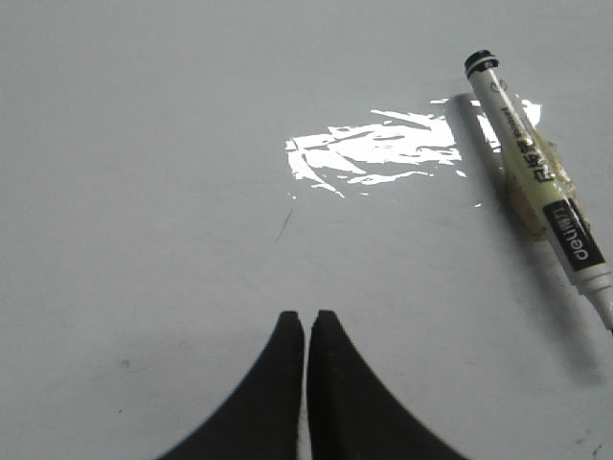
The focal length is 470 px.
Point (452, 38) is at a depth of twenty-five centimetres.
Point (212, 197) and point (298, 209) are four centimetres apart.
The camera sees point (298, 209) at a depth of twenty-two centimetres.
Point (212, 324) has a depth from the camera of twenty centimetres.
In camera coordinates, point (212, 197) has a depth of twenty-two centimetres.
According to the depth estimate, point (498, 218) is twenty-two centimetres from the camera.
